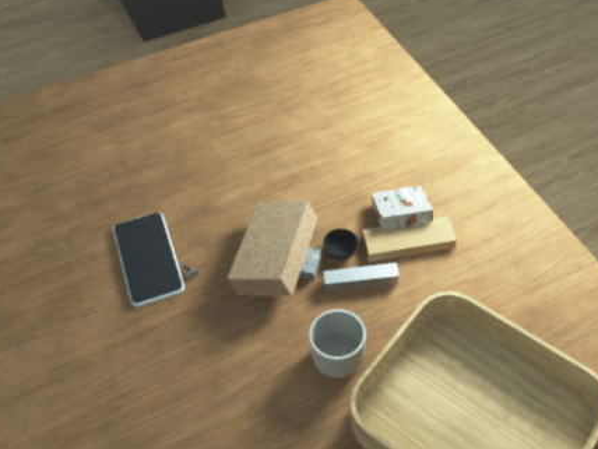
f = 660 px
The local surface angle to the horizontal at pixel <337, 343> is 0 deg.
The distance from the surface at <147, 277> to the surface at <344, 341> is 30 cm.
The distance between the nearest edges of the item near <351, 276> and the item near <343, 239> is 2 cm.
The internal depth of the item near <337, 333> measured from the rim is 5 cm.
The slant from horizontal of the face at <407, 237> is 0 deg.
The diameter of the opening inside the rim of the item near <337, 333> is 6 cm.
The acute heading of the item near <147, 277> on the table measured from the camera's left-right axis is 71 deg.
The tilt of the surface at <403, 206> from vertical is 73 deg.
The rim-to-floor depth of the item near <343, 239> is 2 cm.
